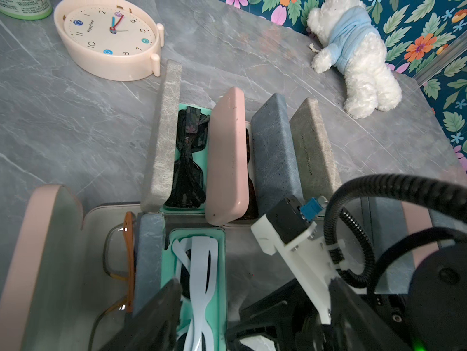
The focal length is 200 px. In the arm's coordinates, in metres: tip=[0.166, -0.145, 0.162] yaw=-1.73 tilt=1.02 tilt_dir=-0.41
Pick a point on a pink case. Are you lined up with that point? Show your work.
Pink case: at (226, 204)
Spot straight below the gripper: (212, 289)
Gap right in the picture ≈ -0.002 m
Gap up in the picture ≈ 0.074 m
Picture right, in the arm's axes = (cos(yaw), sin(yaw)) = (cos(-1.73), sin(-1.73)) = (-0.159, -0.987)
Picture up, in the arm's axes = (-sin(yaw), cos(yaw)) = (0.987, -0.159)
Move = gap right × picture right + gap up × picture up = -0.002 × (-0.159, -0.987) + 0.074 × (0.987, -0.159) = (0.073, -0.010) m
Target = tip + move = (0.166, -0.145) + (0.073, -0.010) = (0.239, -0.155) m
Distance to move = √(0.073² + (-0.010)²) = 0.074 m
Lined up (within 0.02 m)? 0.074 ≥ 0.02, so no
